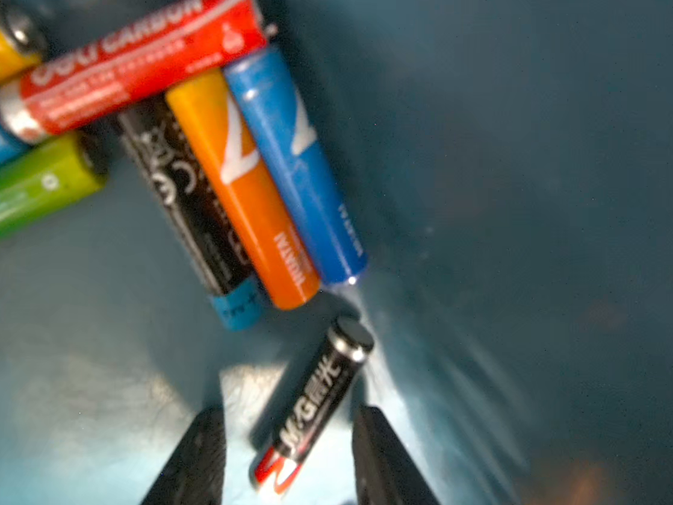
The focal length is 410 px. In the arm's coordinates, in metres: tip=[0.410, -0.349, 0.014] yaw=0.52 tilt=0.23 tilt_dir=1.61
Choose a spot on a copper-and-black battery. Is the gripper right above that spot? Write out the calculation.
Copper-and-black battery: pixel (345, 346)
Where the gripper would land: (295, 427)
Gap right in the image ≈ 0.011 m
Gap up in the image ≈ 0.021 m
Image right, in the arm's axes = (cos(yaw), sin(yaw)) = (cos(0.52), sin(0.52)) = (0.868, 0.497)
Image up, in the arm's axes = (-sin(yaw), cos(yaw)) = (-0.497, 0.868)
Move = gap right × image right + gap up × image up = 0.011 × (0.868, 0.497) + 0.021 × (-0.497, 0.868) = (-0.001, 0.024) m
Goal = tip + move = (0.410, -0.349) + (-0.001, 0.024) = (0.409, -0.325) m
Distance to move = √((-0.001)² + 0.024²) = 0.024 m
Lined up (within 0.02 m)? 0.024 ≥ 0.02, so no
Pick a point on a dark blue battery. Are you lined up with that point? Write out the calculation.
Dark blue battery: pixel (265, 93)
Where the gripper would land: (295, 427)
Gap right in the image ≈ -0.006 m
Gap up in the image ≈ 0.072 m
Image right, in the arm's axes = (cos(yaw), sin(yaw)) = (cos(0.52), sin(0.52)) = (0.868, 0.497)
Image up, in the arm's axes = (-sin(yaw), cos(yaw)) = (-0.497, 0.868)
Move = gap right × image right + gap up × image up = -0.006 × (0.868, 0.497) + 0.072 × (-0.497, 0.868) = (-0.041, 0.060) m
Goal = tip + move = (0.410, -0.349) + (-0.041, 0.060) = (0.369, -0.289) m
Distance to move = √((-0.041)² + 0.060²) = 0.073 m
Lined up (within 0.02 m)? 0.073 ≥ 0.02, so no
